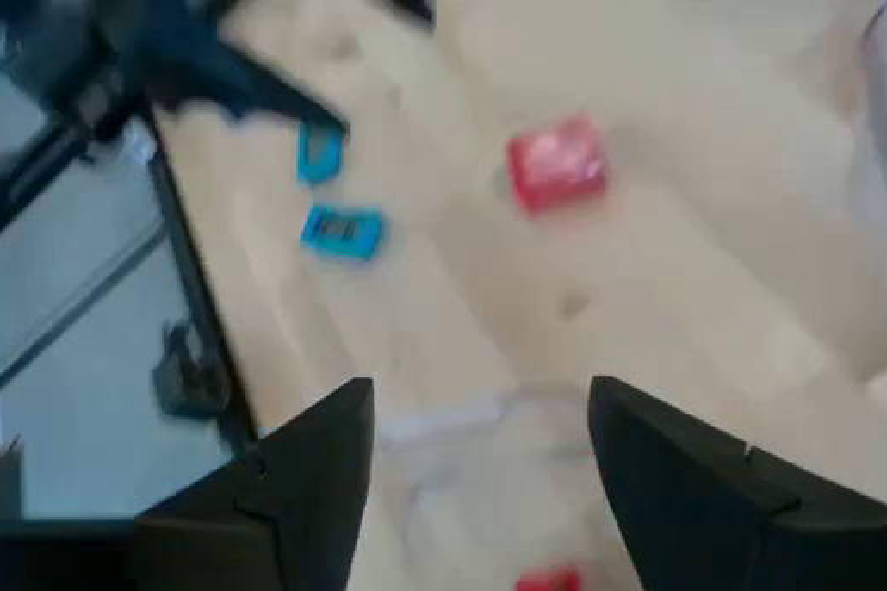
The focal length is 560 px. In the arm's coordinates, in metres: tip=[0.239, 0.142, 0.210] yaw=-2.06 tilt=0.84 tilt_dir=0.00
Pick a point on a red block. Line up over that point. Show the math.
Red block: pixel (558, 157)
Spot straight below the gripper: (653, 472)
Error right in the picture ≈ -0.029 m
Error up in the picture ≈ 0.190 m
Picture right, in the arm's axes = (cos(yaw), sin(yaw)) = (cos(-2.06), sin(-2.06)) = (-0.470, -0.883)
Picture up, in the arm's axes = (-sin(yaw), cos(yaw)) = (0.883, -0.470)
Move = error right × picture right + error up × picture up = -0.029 × (-0.470, -0.883) + 0.190 × (0.883, -0.470) = (0.181, -0.064) m
New position = tip + move = (0.239, 0.142) + (0.181, -0.064) = (0.420, 0.078) m
Distance to move = √(0.181² + (-0.064)²) = 0.192 m
Lined up before the move (within 0.02 m)? 0.192 ≥ 0.02, so no
